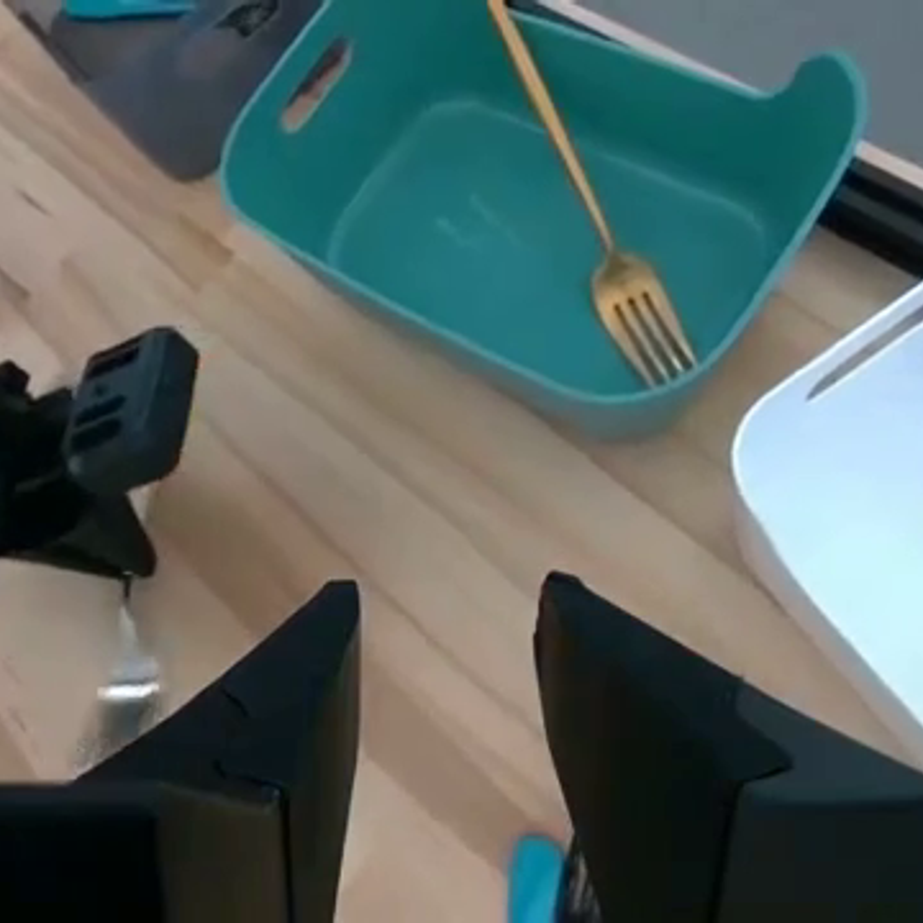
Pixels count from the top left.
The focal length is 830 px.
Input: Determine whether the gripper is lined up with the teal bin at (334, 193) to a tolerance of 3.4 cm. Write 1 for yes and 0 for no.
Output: 0
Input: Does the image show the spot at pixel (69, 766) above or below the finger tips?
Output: Below.
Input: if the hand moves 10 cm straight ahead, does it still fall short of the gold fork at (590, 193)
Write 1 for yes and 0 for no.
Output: 1
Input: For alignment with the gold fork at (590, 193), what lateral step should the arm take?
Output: Right: 7.3 cm.
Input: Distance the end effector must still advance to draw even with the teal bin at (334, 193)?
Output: 29.8 cm.
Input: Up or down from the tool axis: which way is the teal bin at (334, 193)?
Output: Up.
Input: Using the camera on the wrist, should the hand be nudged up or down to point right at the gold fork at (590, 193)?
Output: Up.
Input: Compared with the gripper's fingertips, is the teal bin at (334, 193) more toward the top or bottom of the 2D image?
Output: Top.
